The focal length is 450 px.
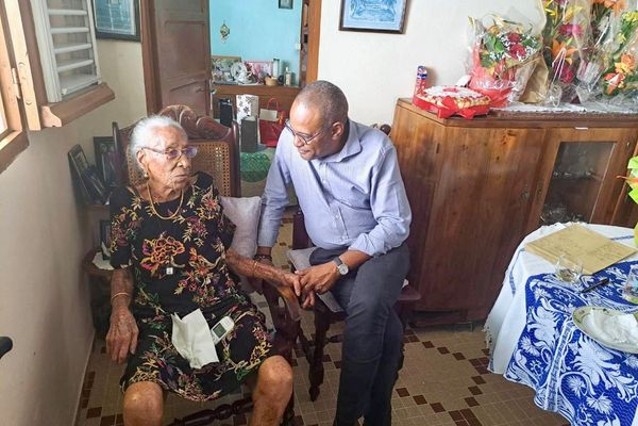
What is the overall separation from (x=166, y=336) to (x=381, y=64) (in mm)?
1676

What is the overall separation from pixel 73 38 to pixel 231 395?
5.03 ft

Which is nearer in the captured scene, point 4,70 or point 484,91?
point 4,70

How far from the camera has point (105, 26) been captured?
2061 millimetres

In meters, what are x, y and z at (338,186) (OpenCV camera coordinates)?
(0.07, -0.10, 1.70)

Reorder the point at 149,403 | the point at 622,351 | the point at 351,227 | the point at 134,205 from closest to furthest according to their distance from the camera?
the point at 622,351 → the point at 149,403 → the point at 134,205 → the point at 351,227

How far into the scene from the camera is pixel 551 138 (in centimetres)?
208

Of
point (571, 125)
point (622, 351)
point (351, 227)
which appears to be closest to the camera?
point (622, 351)

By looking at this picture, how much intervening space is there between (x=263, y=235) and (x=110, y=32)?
1231mm

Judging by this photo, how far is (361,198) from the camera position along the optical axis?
1.71 m

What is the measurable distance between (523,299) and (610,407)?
37cm

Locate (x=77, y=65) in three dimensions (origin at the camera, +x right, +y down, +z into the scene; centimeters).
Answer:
(-84, -51, 155)

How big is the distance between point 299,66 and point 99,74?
3.68 metres

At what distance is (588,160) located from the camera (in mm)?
2350

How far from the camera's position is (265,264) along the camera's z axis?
166 centimetres

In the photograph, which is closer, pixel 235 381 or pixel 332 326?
pixel 235 381

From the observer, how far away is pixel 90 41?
1.71 meters

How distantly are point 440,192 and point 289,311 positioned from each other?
0.95 m

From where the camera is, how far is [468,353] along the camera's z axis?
223 centimetres

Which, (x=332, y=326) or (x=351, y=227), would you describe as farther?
(x=332, y=326)

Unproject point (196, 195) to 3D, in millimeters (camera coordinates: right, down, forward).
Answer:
(-424, -61, 1544)

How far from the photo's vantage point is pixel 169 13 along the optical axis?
2846 millimetres

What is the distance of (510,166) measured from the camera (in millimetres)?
2082
